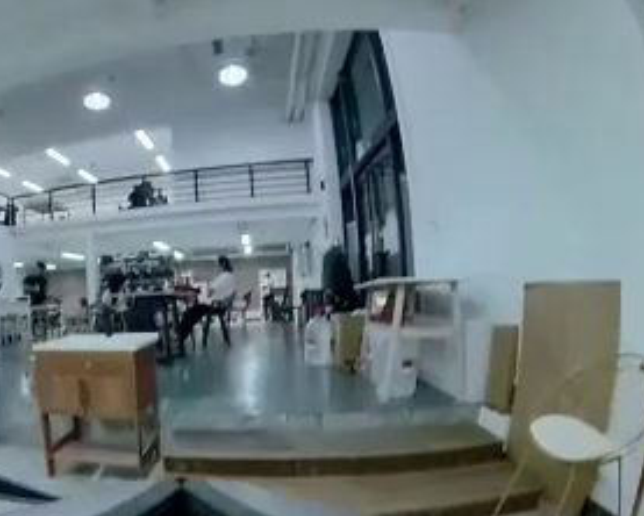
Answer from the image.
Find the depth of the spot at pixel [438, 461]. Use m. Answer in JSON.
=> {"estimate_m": 1.70}
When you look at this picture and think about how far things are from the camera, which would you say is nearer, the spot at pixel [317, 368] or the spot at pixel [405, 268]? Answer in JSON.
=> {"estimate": "spot at pixel [317, 368]"}
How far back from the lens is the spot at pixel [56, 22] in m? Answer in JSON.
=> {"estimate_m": 1.70}
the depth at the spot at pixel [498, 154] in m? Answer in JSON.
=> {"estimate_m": 2.21}
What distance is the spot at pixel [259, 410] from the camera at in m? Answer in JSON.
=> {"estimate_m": 2.00}
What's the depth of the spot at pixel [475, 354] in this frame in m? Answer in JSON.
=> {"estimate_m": 2.23}
